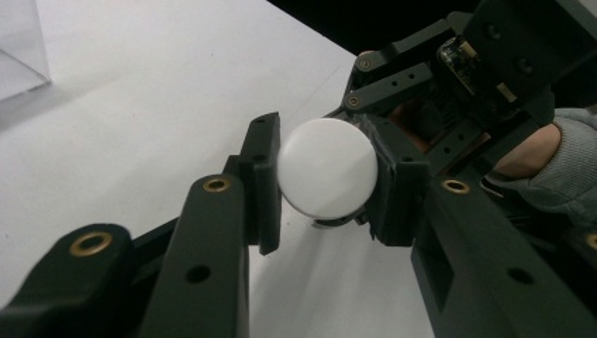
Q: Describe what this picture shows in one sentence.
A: A dark gripper has a round white object between its jaws above a pale surface, with another dark mechanical device and part of a person's wrist in a grey sleeve behind it.
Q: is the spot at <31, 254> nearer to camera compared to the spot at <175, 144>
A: yes
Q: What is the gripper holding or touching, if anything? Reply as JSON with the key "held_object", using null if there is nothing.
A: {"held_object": "round white cap or lid"}
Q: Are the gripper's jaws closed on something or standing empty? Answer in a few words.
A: Closed on an object
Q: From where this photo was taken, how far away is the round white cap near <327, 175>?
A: about 0.094 m
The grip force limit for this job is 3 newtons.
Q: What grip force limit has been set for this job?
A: The grip force limit is 3 newtons.
